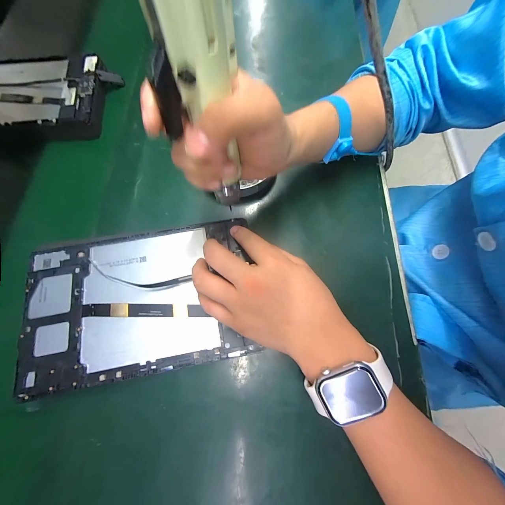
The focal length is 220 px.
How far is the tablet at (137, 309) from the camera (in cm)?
23.4
